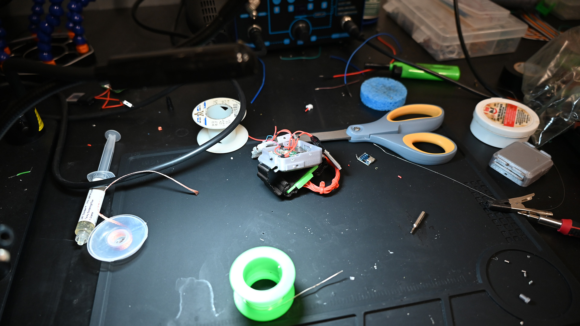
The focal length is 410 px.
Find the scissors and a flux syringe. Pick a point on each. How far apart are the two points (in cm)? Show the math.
Scissors: at (402, 133), depth ≈ 45.3 cm
Flux syringe: at (96, 192), depth ≈ 39.6 cm
Difference across the image ≈ 31.9 cm
Depth difference = 45.3 - 39.6 = 5.7 cm
Total distance = sqrt(difference across the image^2 + depth difference^2) = sqrt(31.9^2 + 5.7^2) = 32.4 cm
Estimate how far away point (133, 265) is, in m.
0.35
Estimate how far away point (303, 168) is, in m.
0.40
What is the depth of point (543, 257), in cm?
35.8
